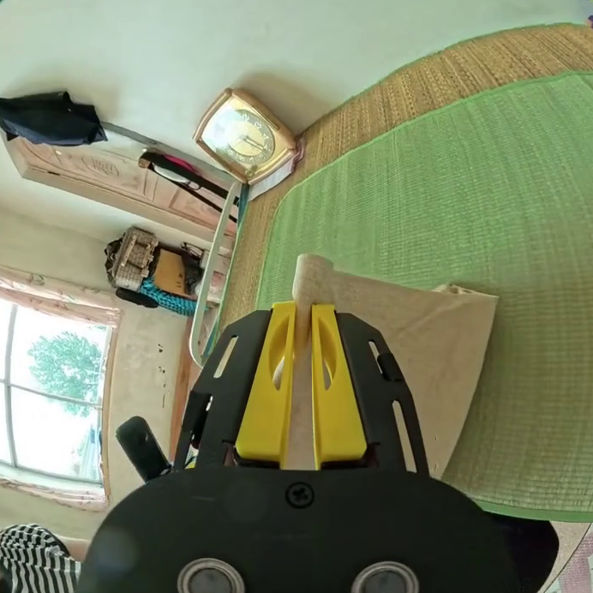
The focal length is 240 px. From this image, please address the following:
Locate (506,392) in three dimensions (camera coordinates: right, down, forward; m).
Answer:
(0.245, 0.109, 0.202)

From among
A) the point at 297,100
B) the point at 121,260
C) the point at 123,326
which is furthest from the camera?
the point at 123,326

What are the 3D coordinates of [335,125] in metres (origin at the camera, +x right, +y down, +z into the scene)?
(0.115, -0.523, 0.629)

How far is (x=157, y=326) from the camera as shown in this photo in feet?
8.089

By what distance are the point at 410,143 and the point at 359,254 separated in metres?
0.263

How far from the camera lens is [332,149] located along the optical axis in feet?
2.007

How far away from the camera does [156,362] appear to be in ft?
7.952

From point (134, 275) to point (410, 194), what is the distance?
207.6 cm

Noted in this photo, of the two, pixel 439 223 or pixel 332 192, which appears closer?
pixel 439 223

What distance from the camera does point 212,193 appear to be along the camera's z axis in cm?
110.4

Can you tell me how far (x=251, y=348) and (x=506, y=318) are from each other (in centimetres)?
30.7

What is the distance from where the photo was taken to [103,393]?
202.8 centimetres

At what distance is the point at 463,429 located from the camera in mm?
225

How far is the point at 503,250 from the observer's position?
24.7cm

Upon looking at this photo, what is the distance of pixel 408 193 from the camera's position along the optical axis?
15.38 inches

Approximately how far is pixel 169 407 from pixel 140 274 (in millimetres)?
1638

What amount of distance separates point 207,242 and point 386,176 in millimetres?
1783

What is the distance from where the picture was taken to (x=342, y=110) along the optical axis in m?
0.623

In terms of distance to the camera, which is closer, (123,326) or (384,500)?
(384,500)

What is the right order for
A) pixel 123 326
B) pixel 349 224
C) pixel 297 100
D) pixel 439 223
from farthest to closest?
1. pixel 123 326
2. pixel 297 100
3. pixel 349 224
4. pixel 439 223

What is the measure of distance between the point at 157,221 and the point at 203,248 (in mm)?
502

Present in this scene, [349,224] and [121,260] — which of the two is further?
[121,260]

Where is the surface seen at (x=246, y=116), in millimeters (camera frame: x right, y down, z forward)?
(-171, -607, 678)
